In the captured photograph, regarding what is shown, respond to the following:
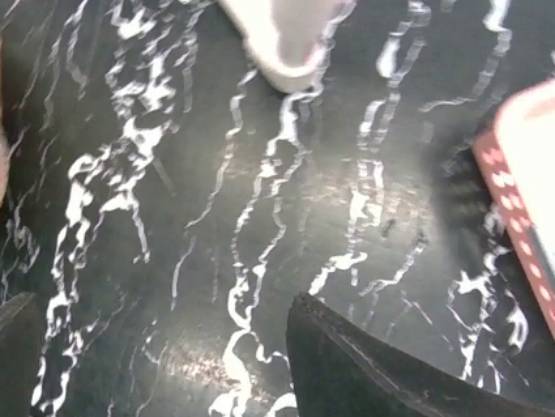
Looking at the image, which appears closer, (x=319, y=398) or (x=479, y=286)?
(x=319, y=398)

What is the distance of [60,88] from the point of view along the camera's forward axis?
0.41 meters

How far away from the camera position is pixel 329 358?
112 millimetres

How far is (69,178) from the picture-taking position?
40.0cm

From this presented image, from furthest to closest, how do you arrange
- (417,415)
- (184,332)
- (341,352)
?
(184,332) > (341,352) > (417,415)

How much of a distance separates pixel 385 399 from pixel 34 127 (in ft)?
1.26

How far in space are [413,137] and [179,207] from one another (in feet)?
0.54

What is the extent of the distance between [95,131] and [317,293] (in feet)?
0.65

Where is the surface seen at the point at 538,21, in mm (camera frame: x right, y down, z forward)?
(166, -121, 410)

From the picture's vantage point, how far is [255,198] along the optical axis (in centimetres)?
40.1

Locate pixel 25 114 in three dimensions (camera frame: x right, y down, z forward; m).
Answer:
(-0.189, -0.072, 0.403)

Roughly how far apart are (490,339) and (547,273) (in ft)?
0.30

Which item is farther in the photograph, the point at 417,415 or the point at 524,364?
the point at 524,364

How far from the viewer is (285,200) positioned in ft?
1.31

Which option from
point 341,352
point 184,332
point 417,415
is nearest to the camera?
point 417,415

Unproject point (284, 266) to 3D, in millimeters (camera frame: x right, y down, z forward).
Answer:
(3, 40, 397)

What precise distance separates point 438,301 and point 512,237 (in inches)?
2.38

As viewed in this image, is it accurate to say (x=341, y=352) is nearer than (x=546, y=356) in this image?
Yes

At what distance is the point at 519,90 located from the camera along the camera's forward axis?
407 mm

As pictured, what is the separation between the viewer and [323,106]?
15.94 inches

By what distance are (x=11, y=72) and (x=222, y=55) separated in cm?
16.1

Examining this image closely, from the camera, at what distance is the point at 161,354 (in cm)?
39.3

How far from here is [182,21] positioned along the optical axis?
1.340ft
